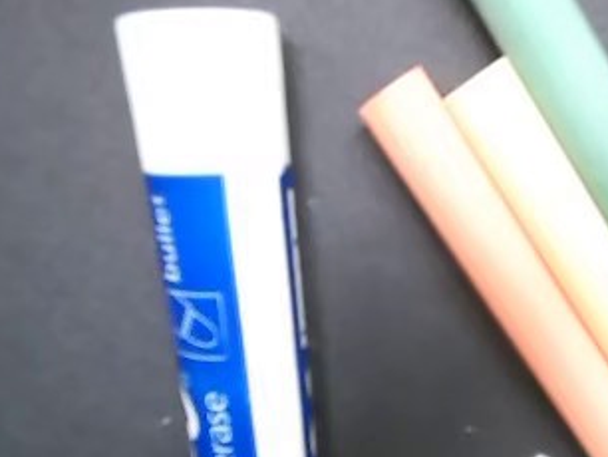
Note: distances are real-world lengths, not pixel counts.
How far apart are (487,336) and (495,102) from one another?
3.5 cm

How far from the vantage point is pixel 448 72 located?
93 millimetres

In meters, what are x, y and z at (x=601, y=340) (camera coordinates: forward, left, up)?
(0.087, -0.040, -0.015)

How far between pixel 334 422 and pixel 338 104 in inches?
1.89

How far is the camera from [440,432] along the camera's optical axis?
103 millimetres

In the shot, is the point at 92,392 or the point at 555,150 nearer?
the point at 555,150

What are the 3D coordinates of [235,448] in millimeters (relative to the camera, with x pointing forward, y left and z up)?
(91, 9, -29)

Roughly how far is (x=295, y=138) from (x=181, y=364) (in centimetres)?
3.4

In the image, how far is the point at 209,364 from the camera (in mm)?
89

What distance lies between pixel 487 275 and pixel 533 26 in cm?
3.0

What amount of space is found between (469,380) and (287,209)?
0.038 m

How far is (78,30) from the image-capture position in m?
0.102

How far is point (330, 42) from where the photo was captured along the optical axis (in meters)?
0.095

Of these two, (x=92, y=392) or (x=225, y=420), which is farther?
(x=92, y=392)

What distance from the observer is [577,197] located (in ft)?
0.276

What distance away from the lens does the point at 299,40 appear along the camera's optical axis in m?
0.096

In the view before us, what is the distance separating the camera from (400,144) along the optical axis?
3.41 inches

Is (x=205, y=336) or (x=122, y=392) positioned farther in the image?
(x=122, y=392)

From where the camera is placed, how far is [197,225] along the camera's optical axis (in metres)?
0.085

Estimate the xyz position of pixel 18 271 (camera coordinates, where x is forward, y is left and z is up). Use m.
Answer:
(0.112, 0.042, -0.007)
